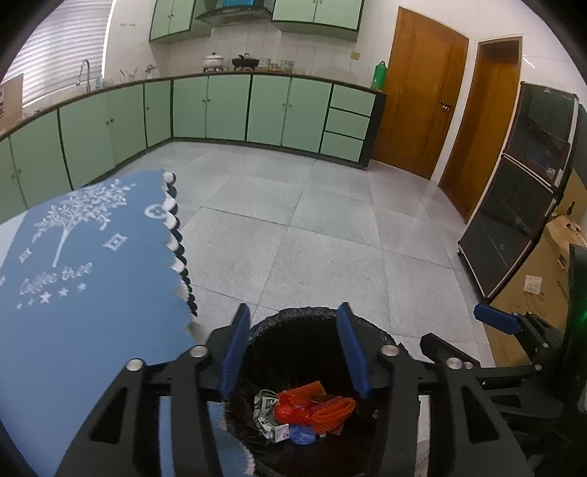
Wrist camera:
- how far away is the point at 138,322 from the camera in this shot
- Estimated at 137mm.
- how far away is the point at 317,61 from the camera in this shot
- Estimated at 1721mm.
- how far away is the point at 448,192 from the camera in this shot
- Estimated at 2016mm.
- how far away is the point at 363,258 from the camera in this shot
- Estimated at 1008mm.
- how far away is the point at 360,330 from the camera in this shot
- Estimated at 93mm.
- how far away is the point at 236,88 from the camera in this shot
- Estimated at 1629mm.
